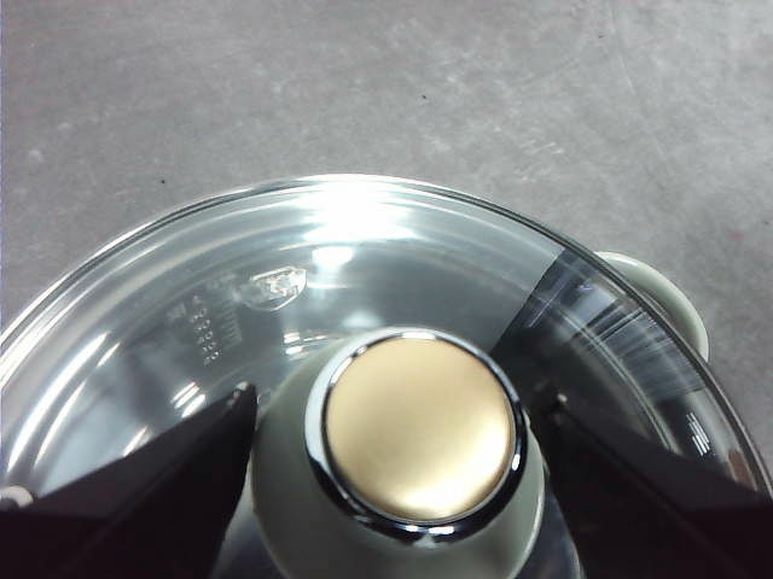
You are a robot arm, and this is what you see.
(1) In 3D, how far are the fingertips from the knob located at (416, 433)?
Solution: 2.7 cm.
